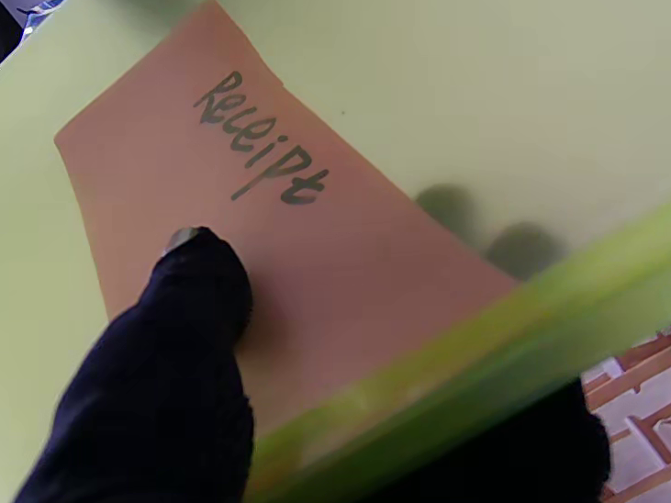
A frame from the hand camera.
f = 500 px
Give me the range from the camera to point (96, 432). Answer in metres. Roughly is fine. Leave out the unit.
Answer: 0.06
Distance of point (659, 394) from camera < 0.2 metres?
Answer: no
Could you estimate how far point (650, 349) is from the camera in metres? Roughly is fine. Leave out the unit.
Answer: 0.57
